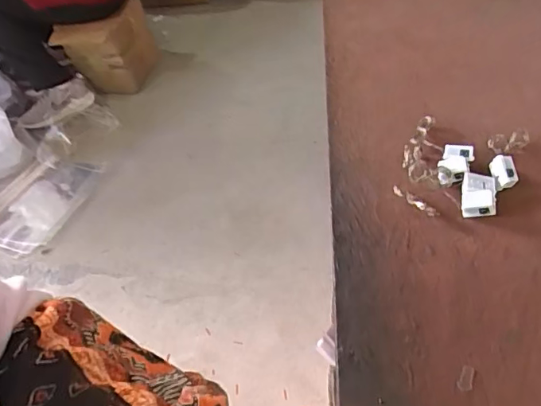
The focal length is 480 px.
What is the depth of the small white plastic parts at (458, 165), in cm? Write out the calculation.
Edge pixels: (449, 144), (449, 186)
Physical size ≈ 3.8 cm
Size in pixels = 186 - 144 = 42 px
Depth = focal length · physical size / size in pixels = 480 · 3.8 / 42 = 43.4 cm
